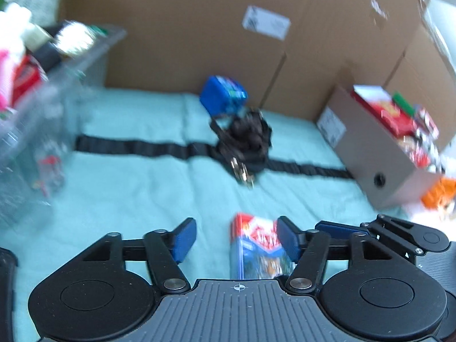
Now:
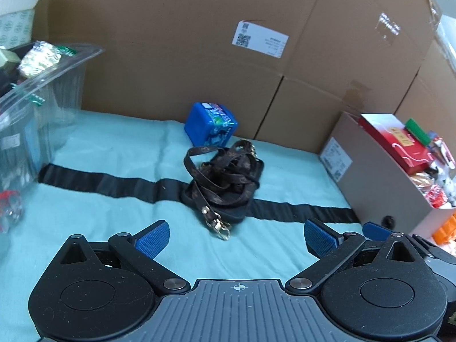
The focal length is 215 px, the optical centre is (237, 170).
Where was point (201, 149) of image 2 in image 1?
[221, 115]
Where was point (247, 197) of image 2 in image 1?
[264, 154]
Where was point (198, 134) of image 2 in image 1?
[214, 105]
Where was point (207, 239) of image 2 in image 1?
[237, 188]
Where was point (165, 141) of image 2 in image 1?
[185, 110]
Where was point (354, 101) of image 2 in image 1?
[347, 76]
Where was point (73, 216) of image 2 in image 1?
[116, 177]
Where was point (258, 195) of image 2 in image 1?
[270, 154]
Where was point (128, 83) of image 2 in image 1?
[147, 60]
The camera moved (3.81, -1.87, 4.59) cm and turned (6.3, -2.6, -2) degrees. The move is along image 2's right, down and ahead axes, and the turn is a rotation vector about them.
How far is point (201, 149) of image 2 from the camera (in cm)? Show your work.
Same point in image 1: (221, 115)
Lens distortion: small
Corrected for the turn = (221, 115) rotated by (-6.3, 2.6, 2) degrees = (233, 139)
Parallax in x = 233 - 201 = 32 px
Pixels from centre = 233 - 237 = -4 px
Depth = (focal length * move right - pixels from centre * move ahead) / parallax = (215 * 3.81 - (-4) * 4.59) / 32 = (819.15 - (-18.36)) / 32 = 837.51 / 32 = 26.2 cm
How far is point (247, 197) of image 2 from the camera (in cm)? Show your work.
Same point in image 1: (264, 154)
Lens distortion: small
Corrected for the turn = (264, 154) rotated by (-6.3, 2.6, 2) degrees = (274, 179)
Parallax in x = 274 - 247 = 27 px
Pixels from centre = 274 - 237 = 37 px
Depth = (focal length * move right - pixels from centre * move ahead) / parallax = (215 * 3.81 - 37 * 4.59) / 27 = (819.15 - 169.83) / 27 = 649.32 / 27 = 24.0 cm
